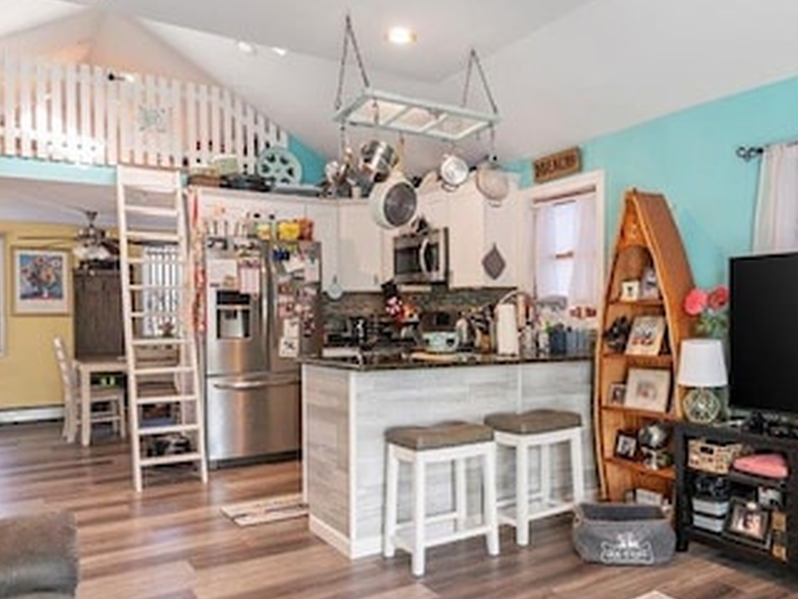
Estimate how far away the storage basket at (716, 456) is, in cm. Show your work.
Opposite edges: (687, 444), (745, 452)
True size ≈ 29.4 cm
Apparent size = √((745 − 687)² + (452 − 444)²) = 59 px
Focal length ≈ 690 px
Depth = focal length × true size ÷ apparent size = 690 × 29.4 ÷ 59 = 343.8 cm
